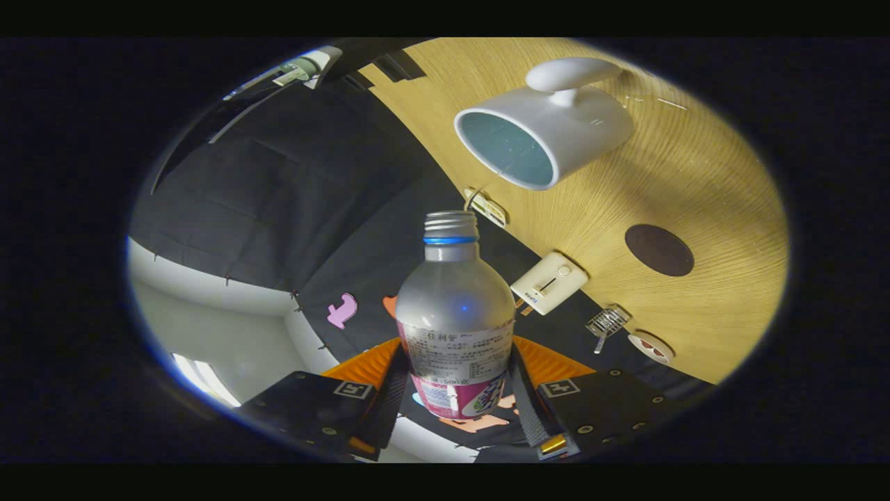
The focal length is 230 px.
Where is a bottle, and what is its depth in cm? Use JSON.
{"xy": [455, 312], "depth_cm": 9.6}
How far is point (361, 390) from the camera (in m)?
0.072
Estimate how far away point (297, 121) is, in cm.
42.7
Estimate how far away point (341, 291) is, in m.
1.093
